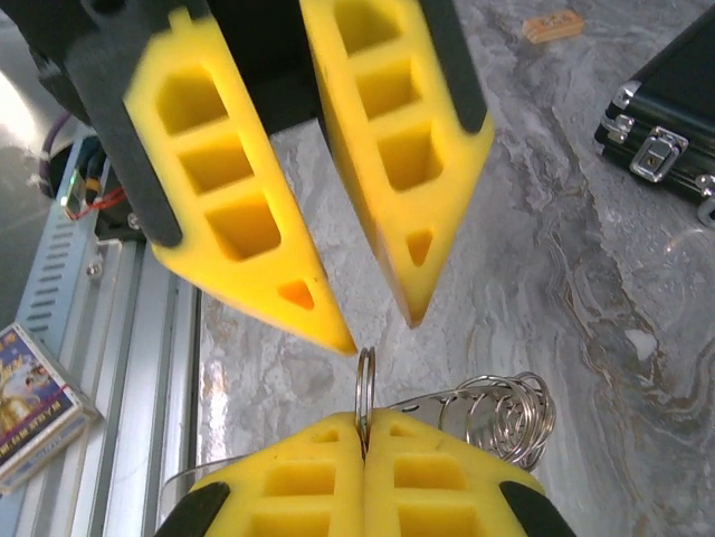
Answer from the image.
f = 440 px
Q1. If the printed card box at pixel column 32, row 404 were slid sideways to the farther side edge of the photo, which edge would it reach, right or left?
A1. right

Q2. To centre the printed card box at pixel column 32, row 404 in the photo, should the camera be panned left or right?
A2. left

